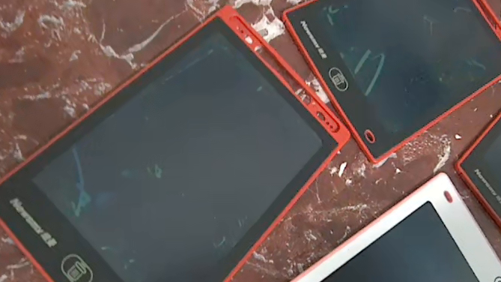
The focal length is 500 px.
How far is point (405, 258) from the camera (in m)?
0.384
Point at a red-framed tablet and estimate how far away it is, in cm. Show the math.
Position in the image: (147, 201)
Edges: (101, 101), (246, 259)
Apparent span = sqrt((246 - 101)^2 + (259 - 101)^2) = 214 px
True span: about 14.3 cm
Depth = focal length * true span / apparent span = 500 * 14.3 / 214 = 33.4 cm
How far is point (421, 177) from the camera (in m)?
0.423
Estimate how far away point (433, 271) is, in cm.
38.8
